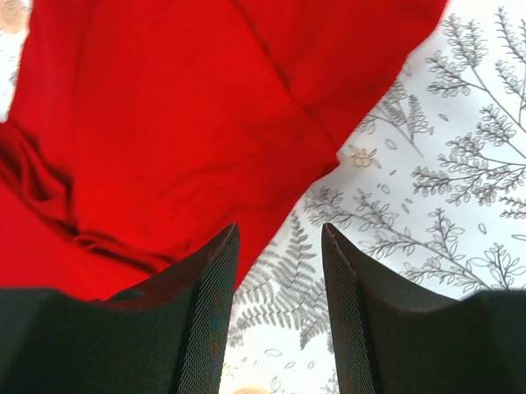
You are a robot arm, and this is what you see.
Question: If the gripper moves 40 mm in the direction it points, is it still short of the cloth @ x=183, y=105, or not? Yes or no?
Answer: yes

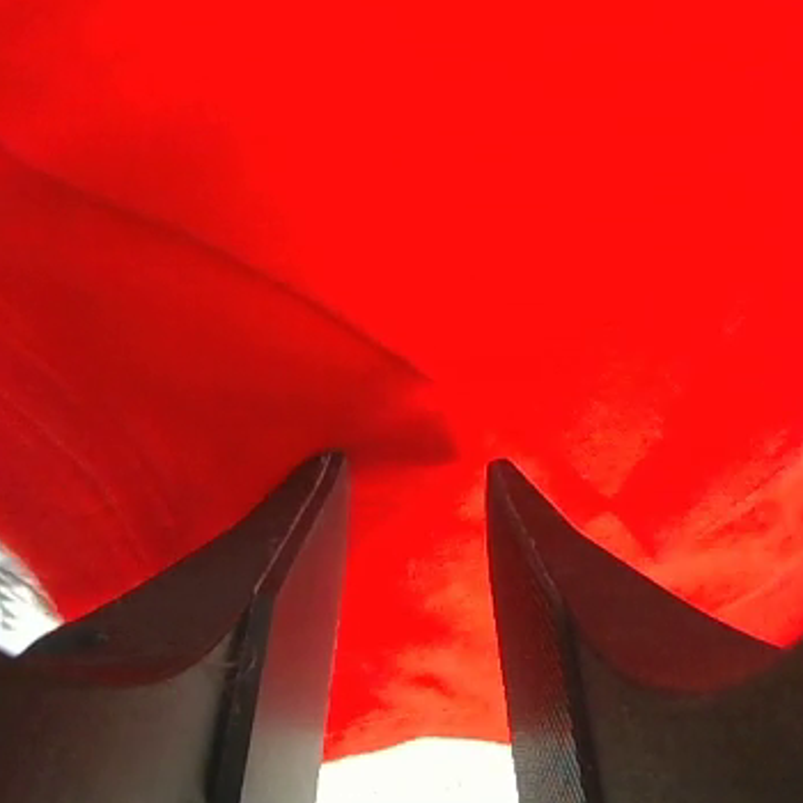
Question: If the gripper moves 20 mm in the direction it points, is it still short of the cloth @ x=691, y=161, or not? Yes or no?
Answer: yes

